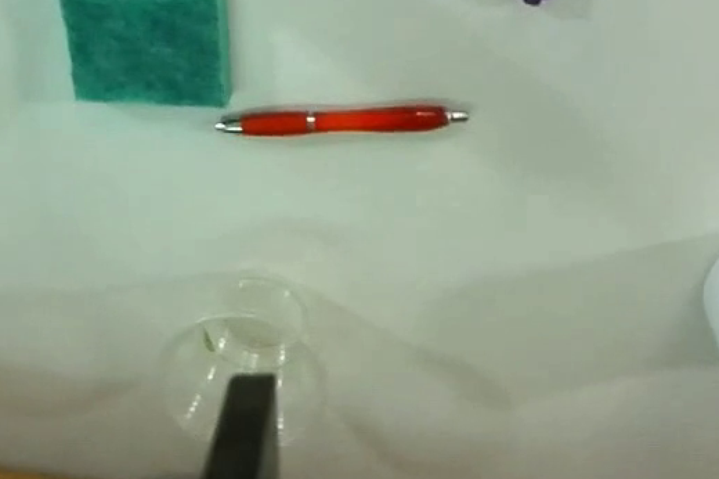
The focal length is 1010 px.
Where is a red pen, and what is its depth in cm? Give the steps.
Position in the image: (344, 122)
Edges: (214, 125), (467, 115)
Size in the image = √((467 - 214)² + (125 - 115)²) = 253 px
Real size ≈ 13.7 cm
Depth = focal length · real size / size in the image = 1010 · 13.7 / 253 = 54.7 cm
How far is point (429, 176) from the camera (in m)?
0.573
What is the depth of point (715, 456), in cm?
67.5
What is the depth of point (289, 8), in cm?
52.4
